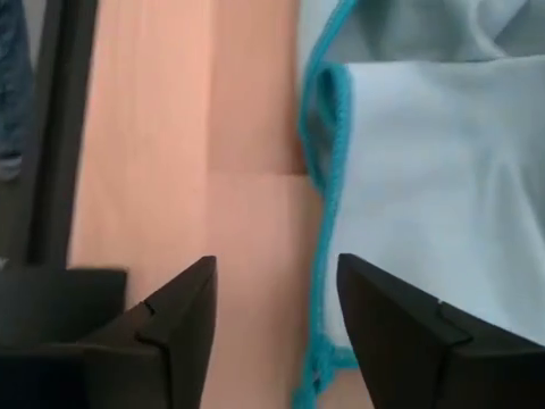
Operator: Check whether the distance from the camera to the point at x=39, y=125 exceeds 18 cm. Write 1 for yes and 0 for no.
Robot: 0
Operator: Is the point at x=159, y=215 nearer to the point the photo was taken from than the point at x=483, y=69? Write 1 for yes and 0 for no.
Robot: 1
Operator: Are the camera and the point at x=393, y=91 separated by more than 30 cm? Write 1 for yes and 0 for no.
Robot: 0
